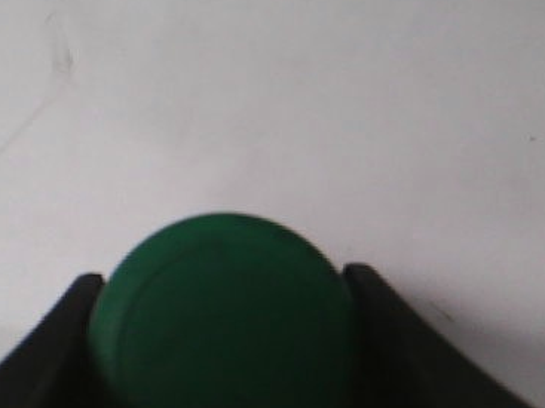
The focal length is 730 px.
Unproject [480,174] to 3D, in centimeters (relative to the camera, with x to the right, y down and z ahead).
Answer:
(5.2, -0.8, 18.9)

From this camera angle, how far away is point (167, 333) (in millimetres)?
93

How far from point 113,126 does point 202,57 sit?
30 millimetres

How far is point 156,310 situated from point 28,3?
0.126 meters

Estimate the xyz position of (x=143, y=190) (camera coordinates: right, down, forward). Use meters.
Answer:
(-0.032, -0.003, 0.182)

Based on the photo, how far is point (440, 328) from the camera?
0.182m

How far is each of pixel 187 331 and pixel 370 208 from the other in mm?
99

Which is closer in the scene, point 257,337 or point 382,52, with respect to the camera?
point 257,337

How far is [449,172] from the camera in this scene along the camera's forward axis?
0.188 meters

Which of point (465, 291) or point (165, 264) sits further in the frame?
point (465, 291)

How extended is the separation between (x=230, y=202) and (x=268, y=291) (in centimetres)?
8.9

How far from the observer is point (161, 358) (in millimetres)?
92

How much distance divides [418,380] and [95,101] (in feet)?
0.414

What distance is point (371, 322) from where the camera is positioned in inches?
3.85

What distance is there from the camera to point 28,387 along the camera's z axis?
0.267 feet

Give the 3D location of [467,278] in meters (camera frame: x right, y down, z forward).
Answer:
(0.047, 0.017, 0.184)

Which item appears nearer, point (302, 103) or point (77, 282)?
point (77, 282)

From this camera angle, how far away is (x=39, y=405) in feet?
0.256

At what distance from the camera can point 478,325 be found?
183 millimetres

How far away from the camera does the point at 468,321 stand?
183 mm

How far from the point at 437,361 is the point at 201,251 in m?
0.032
